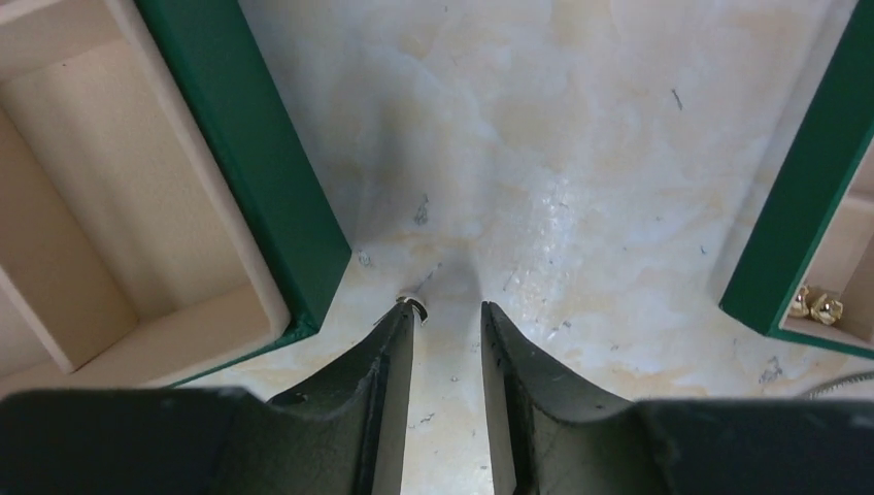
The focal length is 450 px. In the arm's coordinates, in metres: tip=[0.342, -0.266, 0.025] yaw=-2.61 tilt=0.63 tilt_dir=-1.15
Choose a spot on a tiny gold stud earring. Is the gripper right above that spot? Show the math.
Tiny gold stud earring: at (827, 308)
Spot straight below the gripper: (442, 296)
Gap right in the image ≈ 0.141 m
Gap up in the image ≈ -0.005 m
Image right, in the arm's axes = (cos(yaw), sin(yaw)) = (cos(-2.61), sin(-2.61)) = (-0.862, -0.507)
Image up, in the arm's axes = (-sin(yaw), cos(yaw)) = (0.507, -0.862)
Move = gap right · image right + gap up · image up = 0.141 · (-0.862, -0.507) + (-0.005) · (0.507, -0.862) = (-0.124, -0.067) m
New position = tip + move = (0.342, -0.266) + (-0.124, -0.067) = (0.218, -0.333) m
Length of the move = √((-0.124)² + (-0.067)²) = 0.141 m
Lined up (within 0.02 m)? 0.141 ≥ 0.02, so no
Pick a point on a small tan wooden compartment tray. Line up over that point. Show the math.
Small tan wooden compartment tray: at (140, 299)
Spot straight below the gripper: (442, 296)
Gap right in the image ≈ -0.100 m
Gap up in the image ≈ 0.003 m
Image right, in the arm's axes = (cos(yaw), sin(yaw)) = (cos(-2.61), sin(-2.61)) = (-0.862, -0.507)
Image up, in the arm's axes = (-sin(yaw), cos(yaw)) = (0.507, -0.862)
Move = gap right · image right + gap up · image up = -0.100 · (-0.862, -0.507) + 0.003 · (0.507, -0.862) = (0.088, 0.048) m
New position = tip + move = (0.342, -0.266) + (0.088, 0.048) = (0.430, -0.218) m
Length of the move = √(0.088² + 0.048²) = 0.100 m
Lined up to begin with (within 0.02 m)? 0.100 ≥ 0.02, so no
